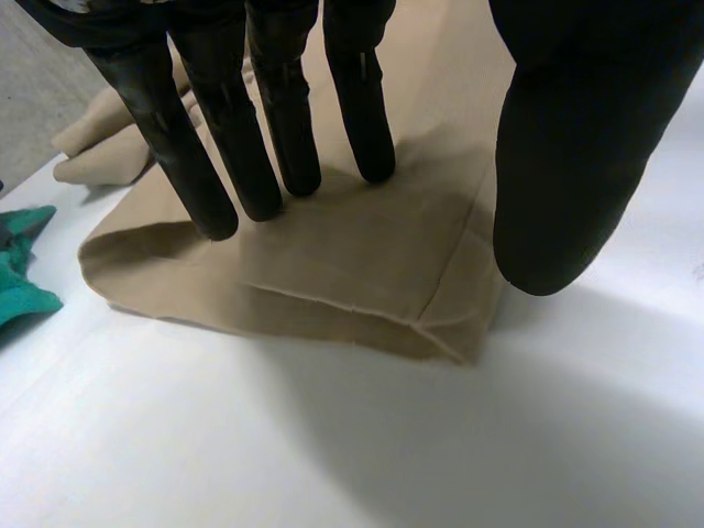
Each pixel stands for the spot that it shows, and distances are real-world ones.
**What's the straight distance from pixel <186, 323> over to pixel <32, 363>? No need to be exact. Tell me briefly.**
10 cm

**Tell me the distance from the viewpoint to pixel <31, 462>. No need to be exact. Answer in a sentence.**
It's roughly 17 cm from the lens.

**Depth estimate for pixel <86, 509>, please. No need to be exact. Tell me briefly.**
15 cm.

**What distance is there between pixel <239, 329> and pixel <86, 509>? No need to be exact. Tell me briefly.**
About 8 cm, straight-line.

**Can you tell how far pixel <186, 323> is from the camera? No need to be exact. Tell me briefly.**
Maybe 20 cm.

**What's the distance from my viewpoint to pixel <239, 329>? No need to be exact. Tell me briefly.**
18 cm from the camera.

